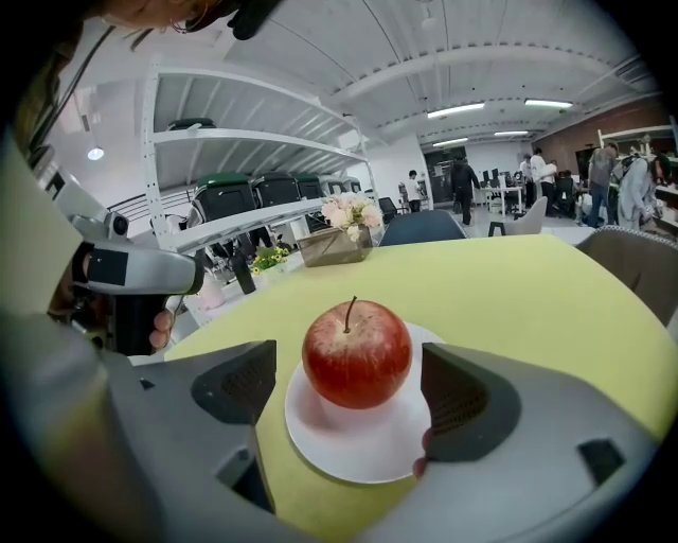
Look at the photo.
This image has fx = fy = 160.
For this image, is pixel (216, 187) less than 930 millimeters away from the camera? yep
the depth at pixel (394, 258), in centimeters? 40.1 centimeters from the camera.
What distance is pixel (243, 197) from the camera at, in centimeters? That's 67.5 centimeters.
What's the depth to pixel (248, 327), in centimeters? 27.2 centimeters or so.
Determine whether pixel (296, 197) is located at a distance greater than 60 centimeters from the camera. yep
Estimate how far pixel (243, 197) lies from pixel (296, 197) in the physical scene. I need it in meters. It's about 0.350 meters.
